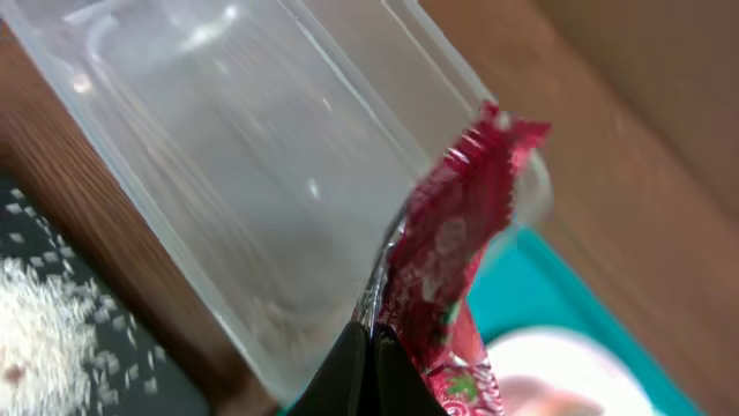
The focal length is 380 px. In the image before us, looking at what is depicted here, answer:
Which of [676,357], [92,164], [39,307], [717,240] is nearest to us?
[39,307]

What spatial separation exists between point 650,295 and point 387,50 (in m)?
0.327

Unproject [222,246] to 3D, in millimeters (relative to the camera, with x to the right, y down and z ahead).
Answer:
(-103, 26, 259)

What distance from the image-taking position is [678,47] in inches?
12.79

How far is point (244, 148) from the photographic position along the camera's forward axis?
0.923ft

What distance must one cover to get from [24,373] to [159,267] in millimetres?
88

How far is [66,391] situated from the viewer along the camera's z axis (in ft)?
0.709

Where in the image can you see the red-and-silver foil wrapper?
(462, 220)

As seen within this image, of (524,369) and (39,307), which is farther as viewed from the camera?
(524,369)

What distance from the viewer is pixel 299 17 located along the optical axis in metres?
0.321

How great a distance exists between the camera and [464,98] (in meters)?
0.347

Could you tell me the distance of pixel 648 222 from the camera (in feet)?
1.175

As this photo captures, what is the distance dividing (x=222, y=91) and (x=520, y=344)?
0.969 ft

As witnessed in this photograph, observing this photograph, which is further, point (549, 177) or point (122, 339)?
point (549, 177)

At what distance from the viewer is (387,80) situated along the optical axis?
0.331 meters

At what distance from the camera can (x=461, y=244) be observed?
8.6cm

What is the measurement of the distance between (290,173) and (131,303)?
0.446ft

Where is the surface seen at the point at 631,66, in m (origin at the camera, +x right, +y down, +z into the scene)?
(0.254, -0.139, 0.362)

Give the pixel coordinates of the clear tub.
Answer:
(221, 173)
